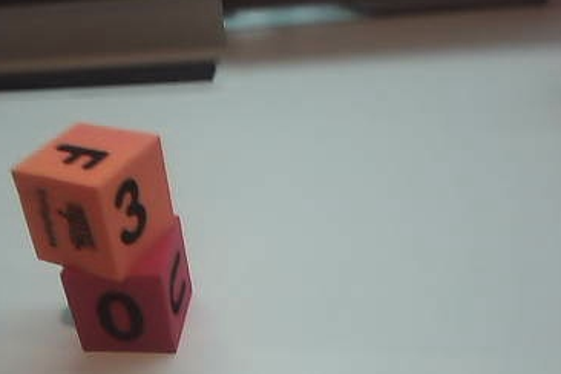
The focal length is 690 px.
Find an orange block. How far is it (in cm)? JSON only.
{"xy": [92, 189], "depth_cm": 29.6}
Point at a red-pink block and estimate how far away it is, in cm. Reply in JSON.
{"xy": [137, 313], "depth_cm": 33.8}
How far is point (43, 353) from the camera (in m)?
0.363
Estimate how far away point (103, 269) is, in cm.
32.2
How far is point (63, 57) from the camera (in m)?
0.745
